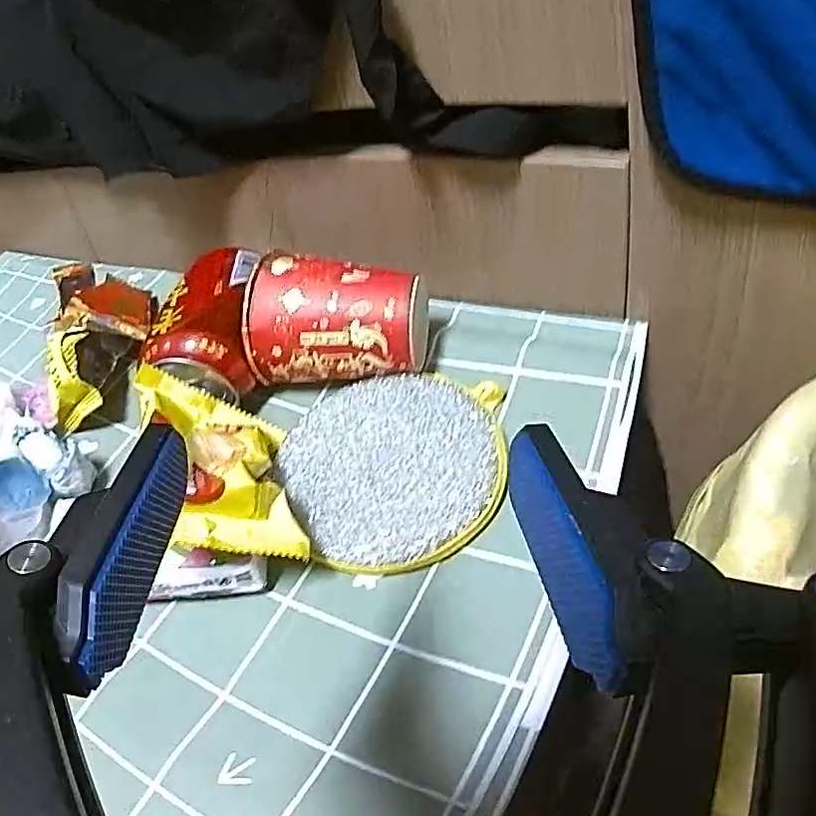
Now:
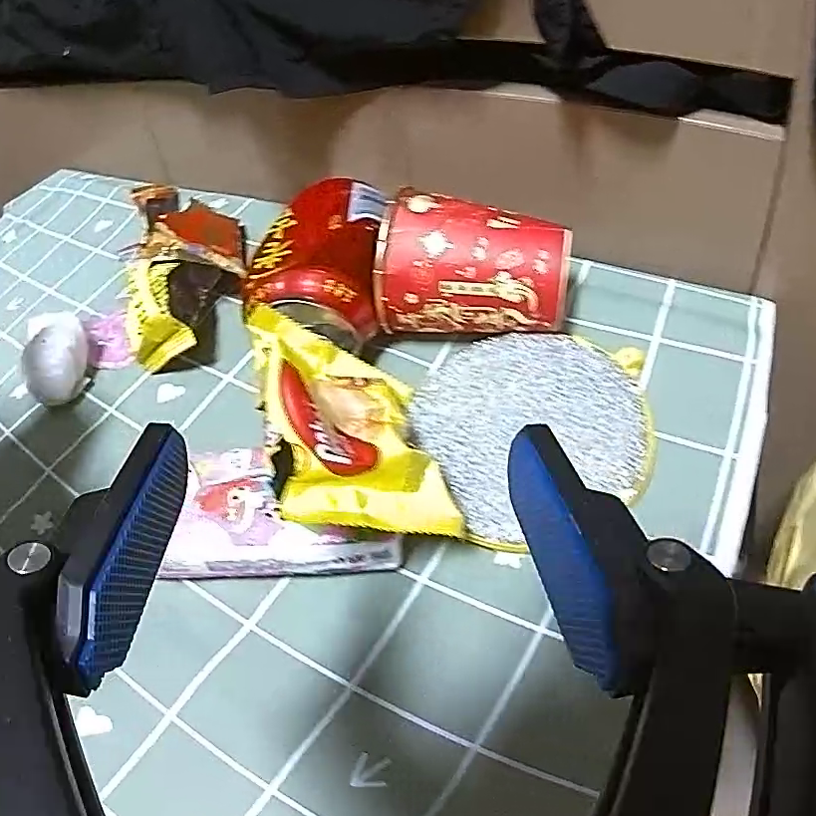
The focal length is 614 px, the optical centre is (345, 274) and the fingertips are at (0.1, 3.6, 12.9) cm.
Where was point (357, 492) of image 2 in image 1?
[206, 519]
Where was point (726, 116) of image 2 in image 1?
[572, 149]
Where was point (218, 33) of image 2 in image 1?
[112, 123]
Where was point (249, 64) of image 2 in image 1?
[141, 149]
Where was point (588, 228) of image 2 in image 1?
[451, 273]
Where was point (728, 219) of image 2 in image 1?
[589, 248]
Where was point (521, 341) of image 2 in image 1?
[382, 383]
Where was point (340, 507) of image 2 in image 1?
[190, 532]
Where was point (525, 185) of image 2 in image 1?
[387, 241]
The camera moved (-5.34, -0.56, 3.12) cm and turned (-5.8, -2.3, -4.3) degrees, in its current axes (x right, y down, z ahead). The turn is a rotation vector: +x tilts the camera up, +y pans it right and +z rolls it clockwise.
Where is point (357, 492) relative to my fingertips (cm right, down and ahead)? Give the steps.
In image 1: (206, 519)
Lens distortion: too large to triangulate
Estimated depth ≈ 19.1 cm
Right of the camera ≈ 0.4 cm
Down from the camera ≈ 7.1 cm
From the fingertips = (right, down, depth) - fingertips = (0.4, 7.1, 19.1) - (0.1, 3.6, 12.9) = (0.3, 3.5, 6.2) cm
Is that point where the fingertips would close? no
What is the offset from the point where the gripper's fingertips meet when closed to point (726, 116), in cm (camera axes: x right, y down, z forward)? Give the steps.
In image 1: (572, 149)
Lens distortion: too large to triangulate
Estimated depth ≈ 24.1 cm
Right of the camera ≈ 17.9 cm
Down from the camera ≈ -7.5 cm
From the fingertips = (right, down, depth) - fingertips = (17.9, -7.5, 24.1) - (0.1, 3.6, 12.9) = (17.8, -11.1, 11.2) cm
Is that point where the fingertips would close? no
